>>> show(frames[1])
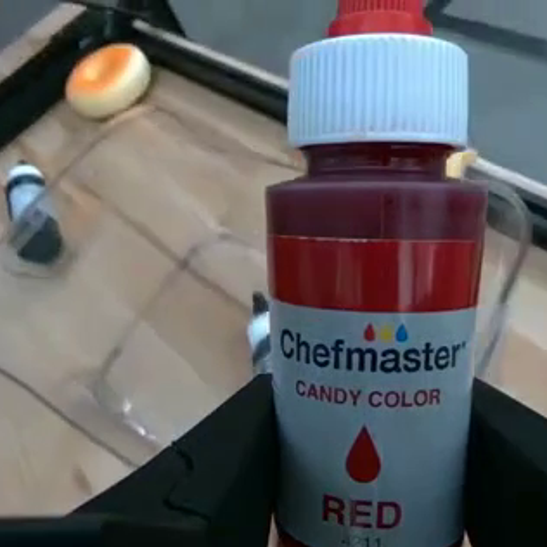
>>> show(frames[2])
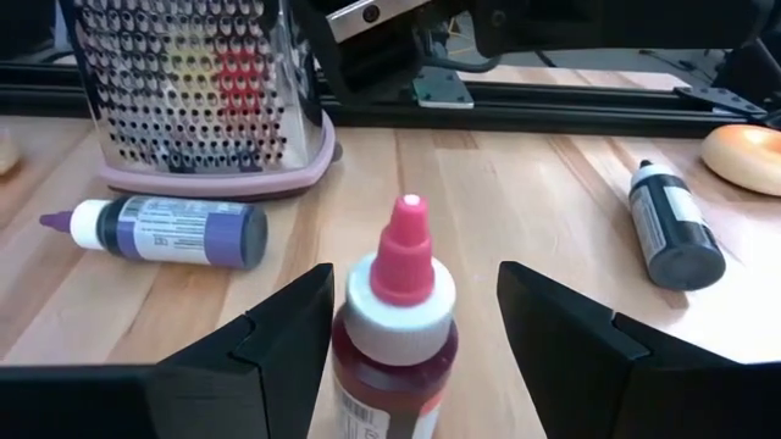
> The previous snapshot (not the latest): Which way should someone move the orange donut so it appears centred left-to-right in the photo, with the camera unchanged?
right
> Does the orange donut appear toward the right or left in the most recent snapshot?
right
